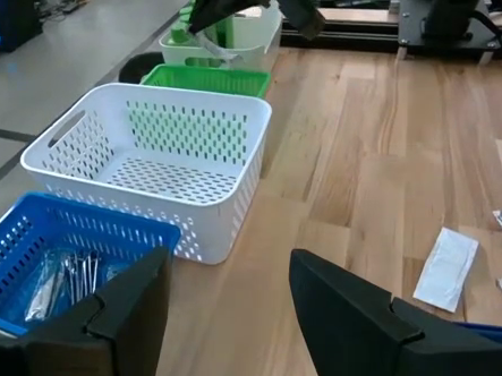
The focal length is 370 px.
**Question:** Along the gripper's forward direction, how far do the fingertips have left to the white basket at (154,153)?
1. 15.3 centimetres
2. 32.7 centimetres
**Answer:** 2.

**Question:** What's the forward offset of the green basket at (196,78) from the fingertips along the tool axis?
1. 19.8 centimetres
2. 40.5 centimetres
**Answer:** 2.

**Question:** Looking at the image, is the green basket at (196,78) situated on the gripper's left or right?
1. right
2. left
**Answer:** 2.

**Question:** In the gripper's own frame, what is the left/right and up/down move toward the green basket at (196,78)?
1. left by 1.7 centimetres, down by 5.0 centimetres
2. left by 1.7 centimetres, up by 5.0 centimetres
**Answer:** 2.

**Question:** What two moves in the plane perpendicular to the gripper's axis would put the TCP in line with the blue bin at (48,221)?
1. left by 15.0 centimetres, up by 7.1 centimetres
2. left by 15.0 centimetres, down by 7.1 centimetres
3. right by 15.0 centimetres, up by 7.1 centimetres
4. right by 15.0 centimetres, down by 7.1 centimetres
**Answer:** 2.

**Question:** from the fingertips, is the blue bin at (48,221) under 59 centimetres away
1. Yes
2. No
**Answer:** 1.

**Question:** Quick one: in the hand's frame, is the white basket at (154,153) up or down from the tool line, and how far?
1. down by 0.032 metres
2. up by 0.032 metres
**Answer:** 1.

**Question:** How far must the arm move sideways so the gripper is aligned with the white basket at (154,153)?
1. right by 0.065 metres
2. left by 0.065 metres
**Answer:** 2.

